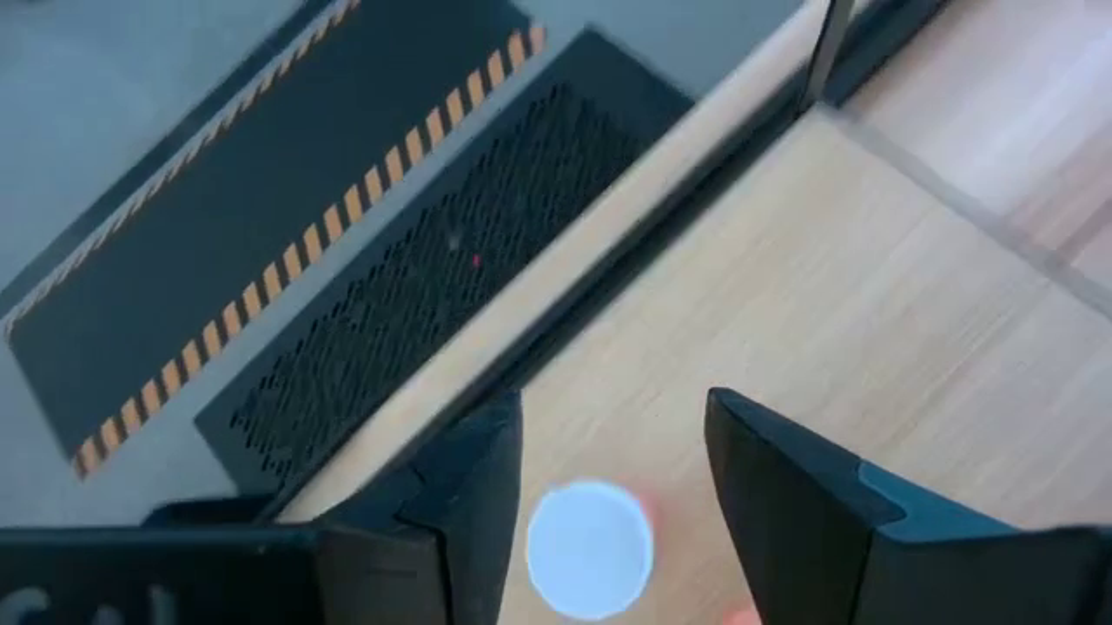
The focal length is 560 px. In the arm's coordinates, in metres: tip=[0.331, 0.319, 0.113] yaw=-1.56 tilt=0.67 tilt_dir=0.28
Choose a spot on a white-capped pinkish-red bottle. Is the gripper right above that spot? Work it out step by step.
White-capped pinkish-red bottle: pixel (591, 547)
Going straight down, the gripper lands at: (642, 443)
Gap right in the image ≈ -0.007 m
Gap up in the image ≈ -0.025 m
Image right, in the arm's axes = (cos(yaw), sin(yaw)) = (cos(-1.56), sin(-1.56)) = (0.011, -1.000)
Image up, in the arm's axes = (-sin(yaw), cos(yaw)) = (1.000, 0.011)
Move = gap right × image right + gap up × image up = -0.007 × (0.011, -1.000) + (-0.025) × (1.000, 0.011) = (-0.025, 0.007) m
Goal = tip + move = (0.331, 0.319) + (-0.025, 0.007) = (0.306, 0.326) m
Length of the move = √((-0.025)² + 0.007²) = 0.026 m
Lined up (within 0.02 m)? 0.026 ≥ 0.02, so no
